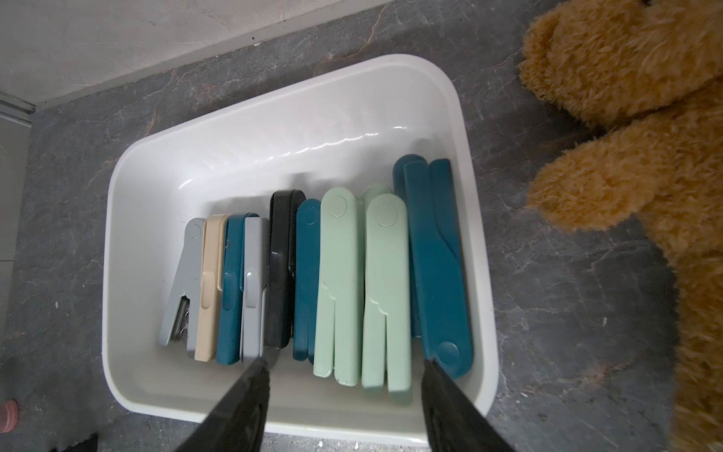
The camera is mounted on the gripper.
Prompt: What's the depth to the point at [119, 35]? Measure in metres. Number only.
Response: 0.349

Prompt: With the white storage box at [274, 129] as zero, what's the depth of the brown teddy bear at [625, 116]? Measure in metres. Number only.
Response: -0.078

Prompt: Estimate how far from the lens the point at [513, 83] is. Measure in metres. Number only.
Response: 0.223

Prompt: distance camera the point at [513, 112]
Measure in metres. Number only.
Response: 0.221

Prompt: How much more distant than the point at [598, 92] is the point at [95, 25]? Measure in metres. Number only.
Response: 0.172

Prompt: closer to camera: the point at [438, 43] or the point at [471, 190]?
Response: point at [471, 190]

